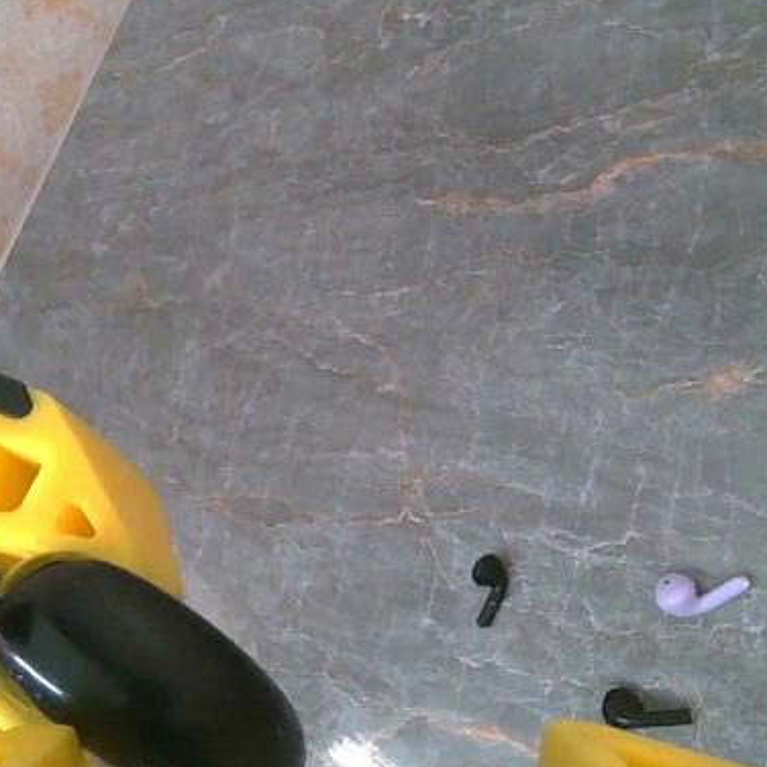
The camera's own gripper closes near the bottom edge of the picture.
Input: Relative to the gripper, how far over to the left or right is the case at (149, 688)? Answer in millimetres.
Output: left 20 mm
